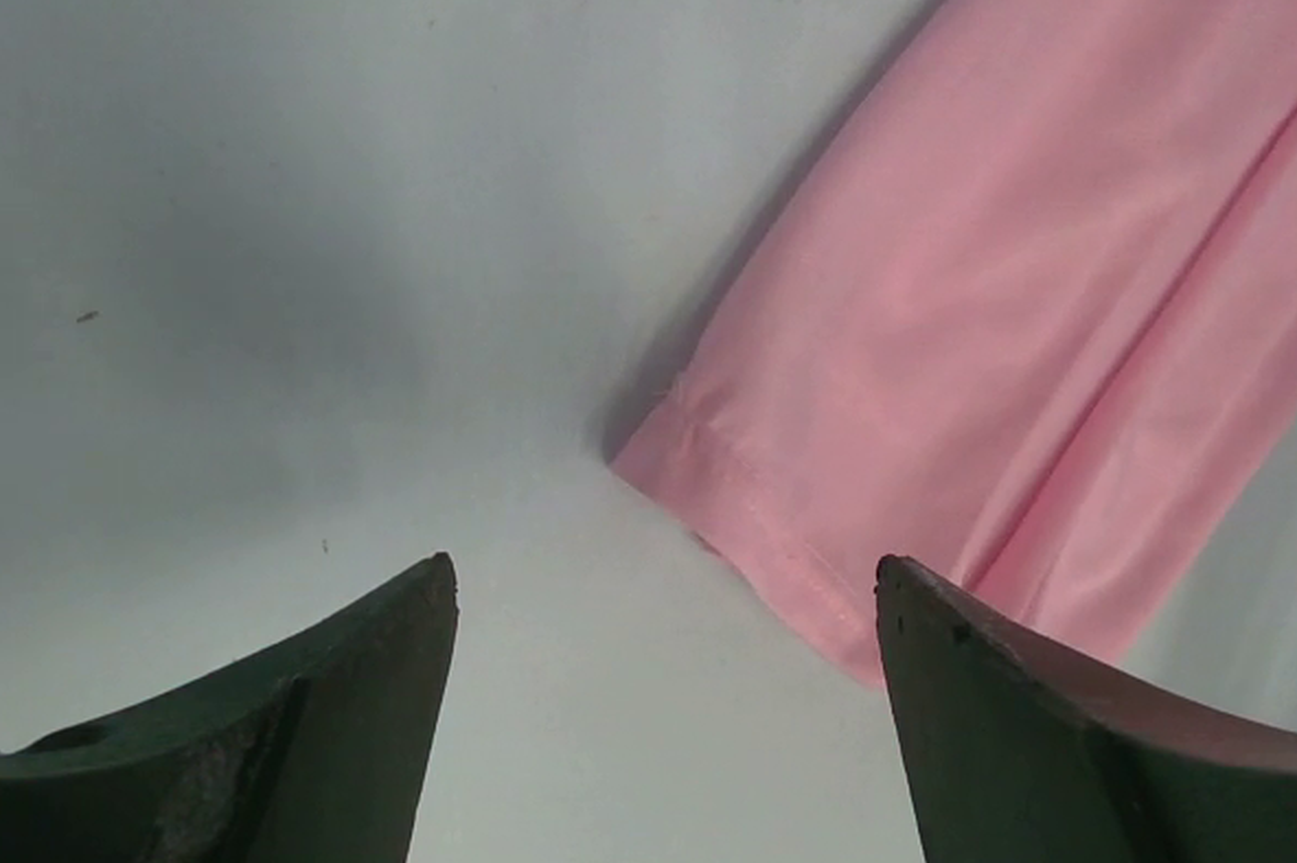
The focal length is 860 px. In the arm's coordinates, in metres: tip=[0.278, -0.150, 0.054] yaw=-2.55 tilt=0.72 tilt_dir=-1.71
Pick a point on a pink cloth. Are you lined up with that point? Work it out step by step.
Pink cloth: pixel (1037, 316)
Spot straight below the gripper: (557, 493)
Error right in the image: about 0.147 m
Error up in the image: about 0.024 m
Image right, in the arm's axes = (cos(yaw), sin(yaw)) = (cos(-2.55), sin(-2.55)) = (-0.830, -0.558)
Image up, in the arm's axes = (-sin(yaw), cos(yaw)) = (0.558, -0.830)
Move = error right * image right + error up * image up = 0.147 * (-0.830, -0.558) + 0.024 * (0.558, -0.830) = (-0.109, -0.102) m
Target = tip + move = (0.278, -0.150) + (-0.109, -0.102) = (0.169, -0.252) m
Distance to move = sqrt((-0.109)^2 + (-0.102)^2) = 0.149 m
Lined up (within 0.02 m)? 0.149 >= 0.02, so no
